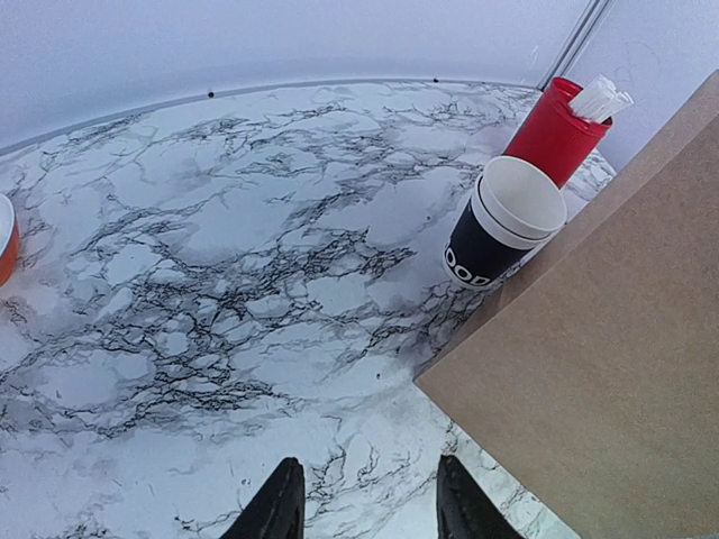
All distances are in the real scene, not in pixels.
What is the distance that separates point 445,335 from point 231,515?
25.1 cm

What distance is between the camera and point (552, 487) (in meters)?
0.26

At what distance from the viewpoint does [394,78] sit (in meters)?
0.61

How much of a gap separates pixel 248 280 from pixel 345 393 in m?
0.14

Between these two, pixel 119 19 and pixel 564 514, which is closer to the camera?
pixel 564 514

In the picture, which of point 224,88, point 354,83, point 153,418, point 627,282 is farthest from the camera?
point 354,83

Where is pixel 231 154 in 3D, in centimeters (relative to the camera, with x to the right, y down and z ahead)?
(-15.9, -14.5, 41.5)

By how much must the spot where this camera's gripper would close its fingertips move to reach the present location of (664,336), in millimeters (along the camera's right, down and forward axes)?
(127, -28, 34)

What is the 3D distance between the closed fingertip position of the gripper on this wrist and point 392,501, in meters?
0.22

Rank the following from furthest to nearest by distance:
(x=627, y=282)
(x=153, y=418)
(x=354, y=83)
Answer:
(x=354, y=83), (x=153, y=418), (x=627, y=282)

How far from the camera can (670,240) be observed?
0.363ft

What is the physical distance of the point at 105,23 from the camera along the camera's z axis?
318mm

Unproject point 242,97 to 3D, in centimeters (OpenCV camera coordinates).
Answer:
(-17.5, -25.4, 47.5)

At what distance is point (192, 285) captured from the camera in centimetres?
32.4

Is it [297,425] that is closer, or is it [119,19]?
[297,425]

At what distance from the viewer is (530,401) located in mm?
222

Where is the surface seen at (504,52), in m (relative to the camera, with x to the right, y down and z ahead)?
(0.286, -0.464, 0.653)

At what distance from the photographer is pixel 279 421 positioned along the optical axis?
28.4 centimetres

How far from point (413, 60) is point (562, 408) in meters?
0.61

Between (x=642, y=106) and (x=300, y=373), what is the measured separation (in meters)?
0.83

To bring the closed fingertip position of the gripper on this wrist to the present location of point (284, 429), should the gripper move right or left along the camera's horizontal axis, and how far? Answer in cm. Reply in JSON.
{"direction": "left", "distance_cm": 6.6}

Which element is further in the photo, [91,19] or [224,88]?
[224,88]

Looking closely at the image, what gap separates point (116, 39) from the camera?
1.131 feet

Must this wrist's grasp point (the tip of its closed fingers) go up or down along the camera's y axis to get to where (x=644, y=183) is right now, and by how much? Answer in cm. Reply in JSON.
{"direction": "up", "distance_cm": 8.8}

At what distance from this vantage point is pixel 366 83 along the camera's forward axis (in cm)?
56.2

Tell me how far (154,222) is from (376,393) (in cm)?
27.6

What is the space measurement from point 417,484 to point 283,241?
25.8cm
